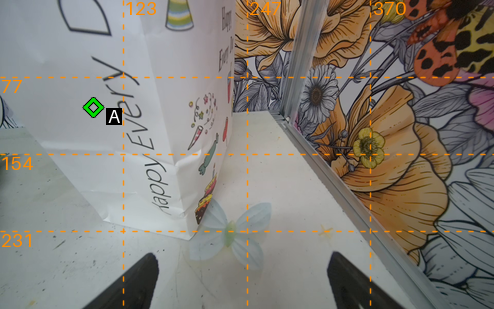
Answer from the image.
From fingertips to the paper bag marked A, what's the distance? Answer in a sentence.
The paper bag marked A is 12.4 centimetres away.

